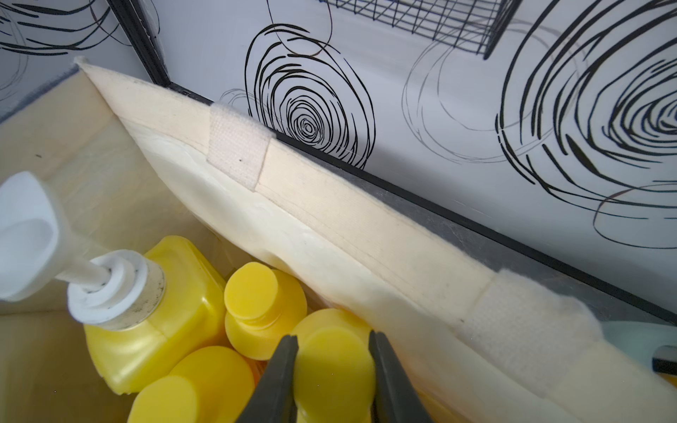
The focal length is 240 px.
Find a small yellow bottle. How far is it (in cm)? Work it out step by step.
Position in the image: (335, 371)
Opposite edges: (294, 367), (374, 365)
Apparent span = √((374 − 294)² + (367 − 365)²) = 80 px
Physical span ≈ 2.6 cm
Distance from the camera = focal length × physical span ÷ apparent span = 240 × 2.6 ÷ 80 = 7.8 cm
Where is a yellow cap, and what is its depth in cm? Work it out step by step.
Position in the image: (165, 403)
Opposite edges: (135, 399), (197, 399)
Apparent span = 197 − 135 = 62 px
Physical span ≈ 2.6 cm
Distance from the camera = focal length × physical span ÷ apparent span = 240 × 2.6 ÷ 62 = 10.1 cm
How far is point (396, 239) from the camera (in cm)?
11.3
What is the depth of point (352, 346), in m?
0.080
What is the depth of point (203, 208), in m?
0.171
